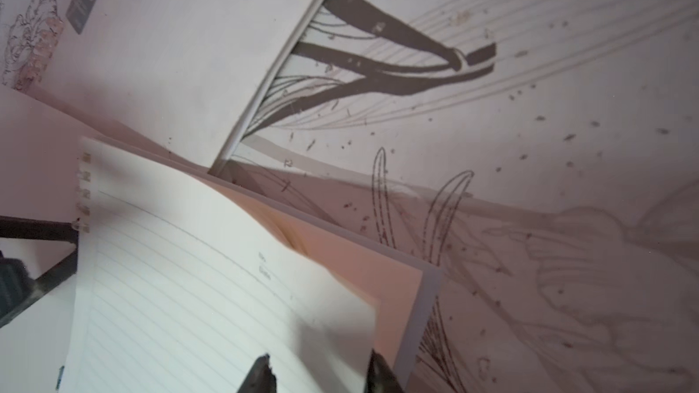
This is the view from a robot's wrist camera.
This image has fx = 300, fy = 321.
**Check: the lined page lies to the left of the end effector?**
yes

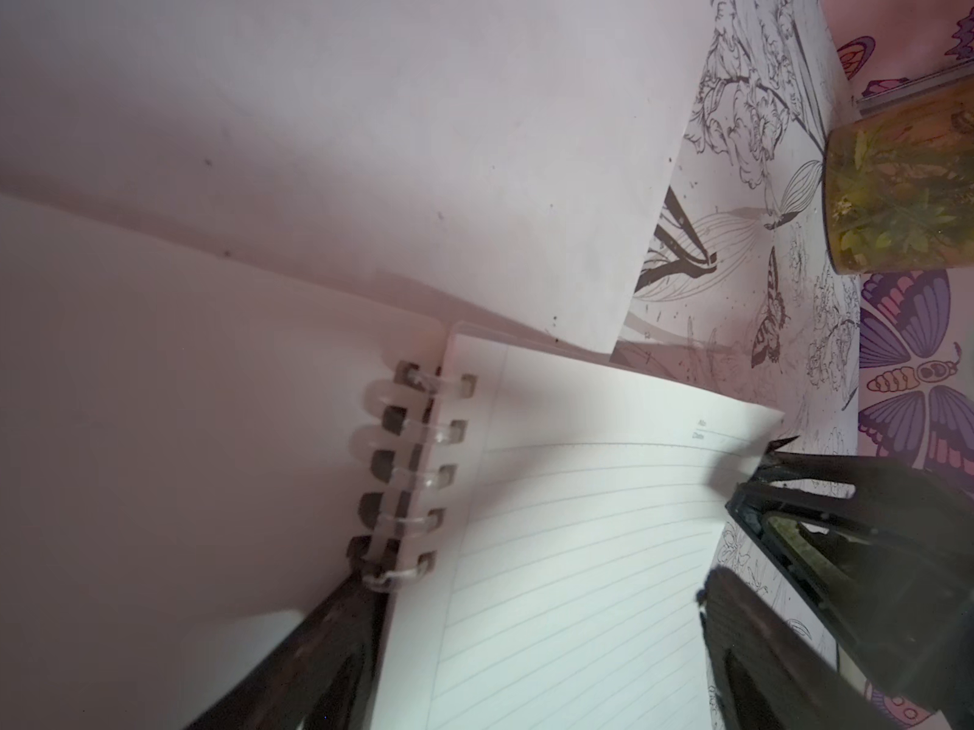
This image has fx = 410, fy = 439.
**Check: the notebook @ (x=195, y=386) lies to the left of the end effector?**
yes

